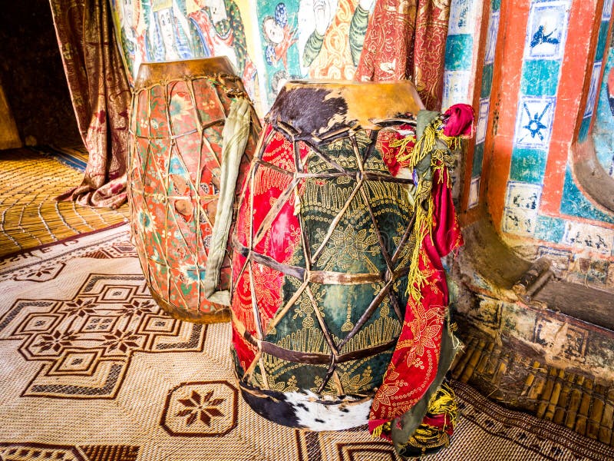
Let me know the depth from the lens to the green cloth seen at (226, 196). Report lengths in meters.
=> ~1.323 meters
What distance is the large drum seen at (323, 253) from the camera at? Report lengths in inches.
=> ~41.8 inches
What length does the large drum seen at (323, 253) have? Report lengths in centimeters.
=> ~70.9 centimeters
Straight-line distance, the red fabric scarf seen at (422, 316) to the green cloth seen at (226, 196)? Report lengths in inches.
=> ~22.1 inches
